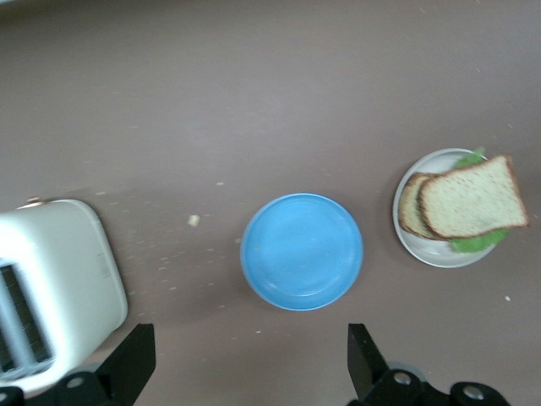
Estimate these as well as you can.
Query: Tell me: point 323,205 or point 40,353, which is nearer the camera?
Result: Point 40,353
Query: Of point 63,304 and point 109,200, which is a longer way from the camera?
Result: Point 109,200
Query: What's the distance from my viewpoint to point 489,291 in cm?
Result: ~58.6 centimetres
